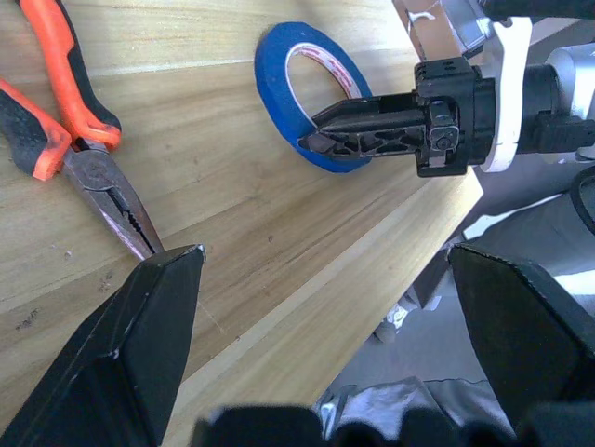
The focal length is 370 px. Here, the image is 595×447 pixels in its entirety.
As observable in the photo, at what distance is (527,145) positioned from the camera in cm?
19.1

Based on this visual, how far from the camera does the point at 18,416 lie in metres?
0.053

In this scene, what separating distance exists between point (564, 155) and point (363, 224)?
4.76 inches

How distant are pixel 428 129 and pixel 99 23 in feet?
0.545

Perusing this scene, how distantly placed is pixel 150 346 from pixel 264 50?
0.205 metres

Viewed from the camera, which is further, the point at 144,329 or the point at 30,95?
the point at 30,95

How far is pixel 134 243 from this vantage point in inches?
5.59

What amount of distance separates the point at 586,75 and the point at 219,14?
199 mm

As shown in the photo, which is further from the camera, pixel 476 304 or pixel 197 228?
pixel 197 228

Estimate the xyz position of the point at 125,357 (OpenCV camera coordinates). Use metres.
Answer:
(-0.028, 0.022, 0.060)

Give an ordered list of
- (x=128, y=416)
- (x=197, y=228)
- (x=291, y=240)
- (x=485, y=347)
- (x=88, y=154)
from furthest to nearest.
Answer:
(x=291, y=240)
(x=197, y=228)
(x=88, y=154)
(x=485, y=347)
(x=128, y=416)

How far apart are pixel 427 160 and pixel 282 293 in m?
0.109

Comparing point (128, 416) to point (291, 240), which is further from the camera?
point (291, 240)

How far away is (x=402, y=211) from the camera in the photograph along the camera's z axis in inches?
11.56

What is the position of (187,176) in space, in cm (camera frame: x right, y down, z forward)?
(-5.2, -2.3, 17.4)

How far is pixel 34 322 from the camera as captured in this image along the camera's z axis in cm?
12.3

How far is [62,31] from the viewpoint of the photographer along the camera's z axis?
13.9 cm

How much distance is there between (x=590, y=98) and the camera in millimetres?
176

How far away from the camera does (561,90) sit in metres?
0.181

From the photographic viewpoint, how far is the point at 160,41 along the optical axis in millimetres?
185

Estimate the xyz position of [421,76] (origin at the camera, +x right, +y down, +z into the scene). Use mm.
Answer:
(67, -79, 194)

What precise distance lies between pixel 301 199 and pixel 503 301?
0.151 m

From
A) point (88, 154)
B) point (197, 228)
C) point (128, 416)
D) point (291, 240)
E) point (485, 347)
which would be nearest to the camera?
point (128, 416)
